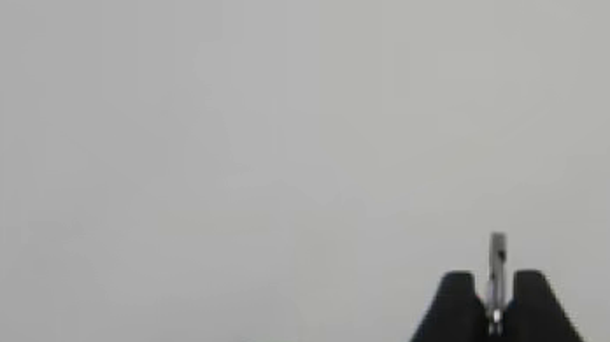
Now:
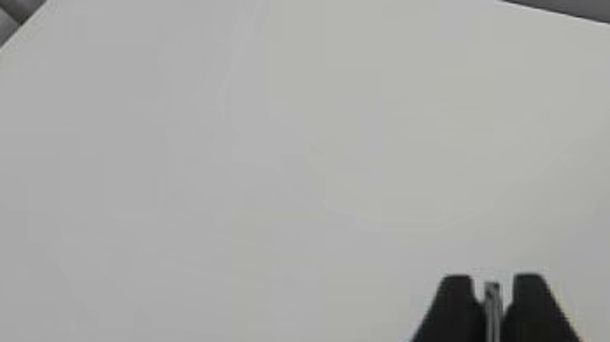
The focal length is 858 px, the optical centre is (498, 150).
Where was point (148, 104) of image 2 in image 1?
[96, 16]
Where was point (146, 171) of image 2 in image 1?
[96, 85]
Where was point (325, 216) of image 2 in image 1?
[297, 133]
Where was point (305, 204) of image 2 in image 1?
[276, 121]
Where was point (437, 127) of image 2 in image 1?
[417, 44]
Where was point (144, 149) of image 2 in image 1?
[93, 63]
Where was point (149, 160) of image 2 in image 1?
[100, 74]
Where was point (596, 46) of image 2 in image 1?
out of view
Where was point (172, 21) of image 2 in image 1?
out of view
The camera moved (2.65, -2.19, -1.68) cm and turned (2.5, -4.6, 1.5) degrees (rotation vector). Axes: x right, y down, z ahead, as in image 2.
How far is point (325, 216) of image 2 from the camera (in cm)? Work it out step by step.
Match in image 1: (297, 133)
Lens distortion: small
Without the rotation = (297, 133) rotated by (-2.5, 4.6, -1.5) degrees = (369, 175)
Disparity in x = 369 - 325 = 44 px
Pixels from centre = 369 - 498 = -129 px
Depth = (focal length · move right - pixels from centre · move ahead) / disparity = (858 · 2.65 - (-129) · (-1.68)) / 44 = (2273.7 - 216.72) / 44 = 2056.98 / 44 = 46.7 cm
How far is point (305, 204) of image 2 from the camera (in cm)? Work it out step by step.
Match in image 1: (276, 121)
Lens distortion: small
Without the rotation = (276, 121) rotated by (-2.5, 4.6, -1.5) degrees = (348, 163)
Disparity in x = 348 - 305 = 43 px
Pixels from centre = 348 - 498 = -150 px
Depth = (focal length · move right - pixels from centre · move ahead) / disparity = (858 · 2.65 - (-150) · (-1.68)) / 43 = (2273.7 - 252) / 43 = 2021.7 / 43 = 47.0 cm
